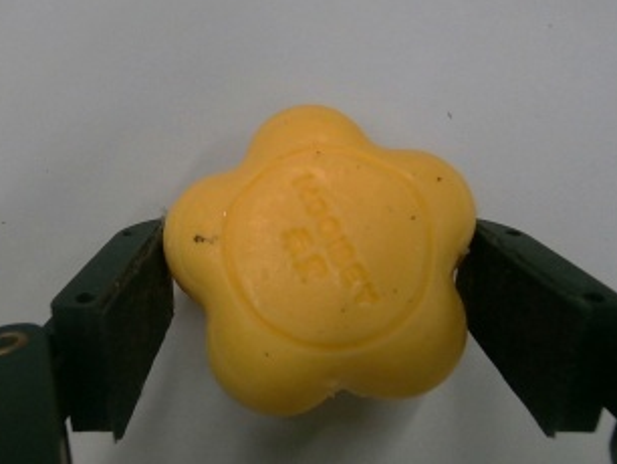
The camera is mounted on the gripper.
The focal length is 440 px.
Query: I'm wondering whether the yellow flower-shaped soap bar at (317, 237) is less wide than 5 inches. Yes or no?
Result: Yes.
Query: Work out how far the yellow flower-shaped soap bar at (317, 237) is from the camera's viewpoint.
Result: Close to 84 millimeters.
